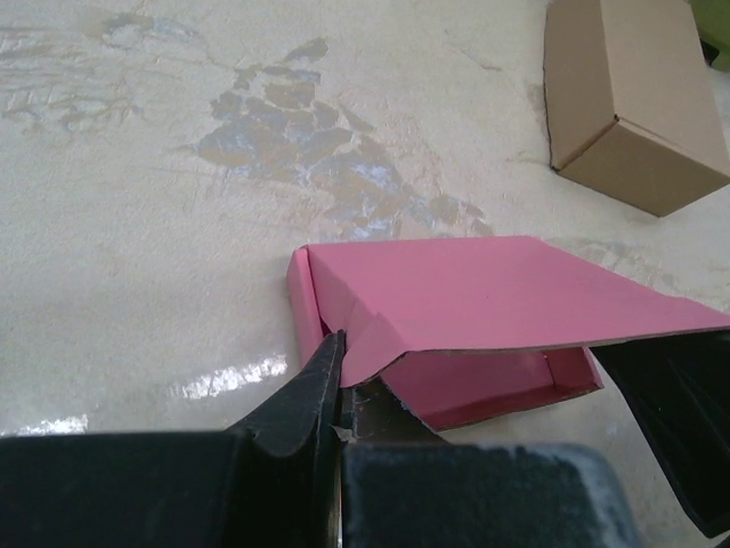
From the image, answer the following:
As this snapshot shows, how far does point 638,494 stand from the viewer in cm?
21.9

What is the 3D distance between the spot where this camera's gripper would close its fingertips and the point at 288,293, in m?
0.061

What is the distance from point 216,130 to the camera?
21.9 cm

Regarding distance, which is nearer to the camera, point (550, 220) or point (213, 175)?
point (213, 175)

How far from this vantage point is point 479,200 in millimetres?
260

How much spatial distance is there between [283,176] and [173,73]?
0.078 metres

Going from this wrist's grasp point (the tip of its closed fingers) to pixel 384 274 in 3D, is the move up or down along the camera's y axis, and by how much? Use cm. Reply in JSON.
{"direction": "up", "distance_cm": 2.6}

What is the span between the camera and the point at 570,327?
0.416ft

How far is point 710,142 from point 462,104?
0.154 meters

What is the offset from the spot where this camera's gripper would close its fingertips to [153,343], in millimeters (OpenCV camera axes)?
(-78, 1, 25)

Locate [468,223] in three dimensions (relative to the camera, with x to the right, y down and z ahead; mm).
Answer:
(54, -31, 250)

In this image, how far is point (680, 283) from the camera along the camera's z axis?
29.2cm

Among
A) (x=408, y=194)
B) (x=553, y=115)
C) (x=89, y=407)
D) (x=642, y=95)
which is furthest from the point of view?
(x=553, y=115)

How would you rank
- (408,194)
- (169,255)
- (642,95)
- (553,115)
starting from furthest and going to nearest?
(553,115) > (642,95) > (408,194) > (169,255)

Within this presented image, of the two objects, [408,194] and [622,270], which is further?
[622,270]

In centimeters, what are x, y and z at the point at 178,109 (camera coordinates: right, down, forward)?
(-9.5, -8.3, 21.7)

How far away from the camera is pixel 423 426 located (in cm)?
8.1

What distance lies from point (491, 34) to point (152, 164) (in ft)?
0.864

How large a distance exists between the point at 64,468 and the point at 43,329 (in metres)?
0.164

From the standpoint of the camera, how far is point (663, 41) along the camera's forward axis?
0.303 m

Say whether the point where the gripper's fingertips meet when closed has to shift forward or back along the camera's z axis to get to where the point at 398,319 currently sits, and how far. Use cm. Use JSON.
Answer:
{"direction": "back", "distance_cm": 2.8}

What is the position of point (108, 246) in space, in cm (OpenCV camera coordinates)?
(-10.8, -1.3, 18.1)

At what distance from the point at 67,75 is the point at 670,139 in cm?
32.1

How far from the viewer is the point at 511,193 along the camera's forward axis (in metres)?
0.271

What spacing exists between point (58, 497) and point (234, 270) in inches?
6.69

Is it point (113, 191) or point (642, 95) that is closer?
point (113, 191)

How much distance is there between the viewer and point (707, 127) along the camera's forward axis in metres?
0.279
